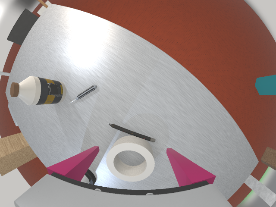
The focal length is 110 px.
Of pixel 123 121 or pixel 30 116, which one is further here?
pixel 30 116

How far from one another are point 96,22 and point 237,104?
1814 millimetres

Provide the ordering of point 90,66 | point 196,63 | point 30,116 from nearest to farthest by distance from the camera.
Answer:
point 90,66 → point 30,116 → point 196,63

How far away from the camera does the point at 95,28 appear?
254 millimetres

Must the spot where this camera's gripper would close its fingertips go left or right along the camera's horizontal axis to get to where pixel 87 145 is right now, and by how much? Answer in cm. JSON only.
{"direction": "left", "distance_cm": 13.5}

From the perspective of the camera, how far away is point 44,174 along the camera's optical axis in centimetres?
134.0

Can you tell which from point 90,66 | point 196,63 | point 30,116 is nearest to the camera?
point 90,66

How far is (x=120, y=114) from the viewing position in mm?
259

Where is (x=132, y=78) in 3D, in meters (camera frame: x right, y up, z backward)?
(-0.013, 0.061, -0.254)

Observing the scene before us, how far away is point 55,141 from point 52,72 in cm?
23.3

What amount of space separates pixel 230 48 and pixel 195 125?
1.781m

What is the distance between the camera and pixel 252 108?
3.539 feet

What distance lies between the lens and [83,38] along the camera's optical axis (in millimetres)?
257

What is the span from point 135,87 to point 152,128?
10.8 centimetres

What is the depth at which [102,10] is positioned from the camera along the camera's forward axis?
45.13 inches

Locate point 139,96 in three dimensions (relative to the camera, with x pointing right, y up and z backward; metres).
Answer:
(0.005, 0.018, -0.255)

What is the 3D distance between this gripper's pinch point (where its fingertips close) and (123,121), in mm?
125

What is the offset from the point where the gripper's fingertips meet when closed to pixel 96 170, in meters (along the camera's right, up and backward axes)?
(-0.122, -0.141, -0.132)

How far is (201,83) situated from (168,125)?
0.461 feet

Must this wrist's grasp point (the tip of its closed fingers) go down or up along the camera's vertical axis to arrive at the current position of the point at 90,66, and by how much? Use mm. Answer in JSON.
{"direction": "up", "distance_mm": 164}

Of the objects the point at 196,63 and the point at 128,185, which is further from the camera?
the point at 196,63

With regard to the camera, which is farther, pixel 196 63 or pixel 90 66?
pixel 196 63

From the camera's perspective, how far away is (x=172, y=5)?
3.573 feet

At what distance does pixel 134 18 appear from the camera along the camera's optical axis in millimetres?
1132

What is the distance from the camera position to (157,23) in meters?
1.120

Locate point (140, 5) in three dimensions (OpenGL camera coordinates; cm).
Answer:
(4.1, 143.6, -111.6)

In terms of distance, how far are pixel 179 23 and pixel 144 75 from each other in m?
1.443
